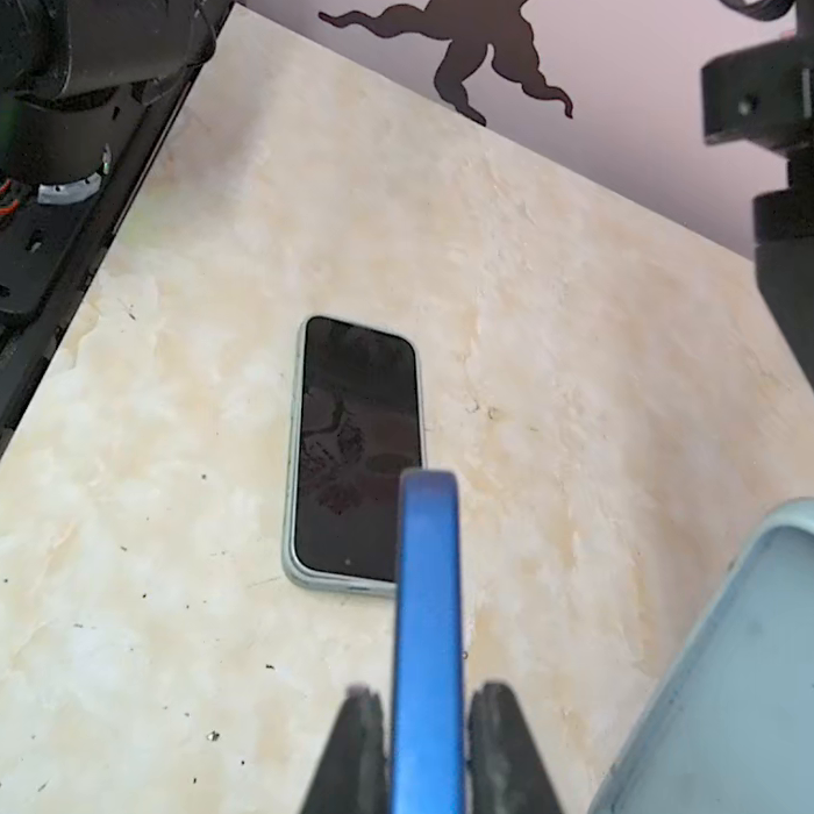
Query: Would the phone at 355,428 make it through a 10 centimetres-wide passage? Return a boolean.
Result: True
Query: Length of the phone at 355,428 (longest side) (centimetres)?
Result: It comes to about 14.9 centimetres.
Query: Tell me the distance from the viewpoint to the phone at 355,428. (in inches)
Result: About 16.6 inches from the camera.
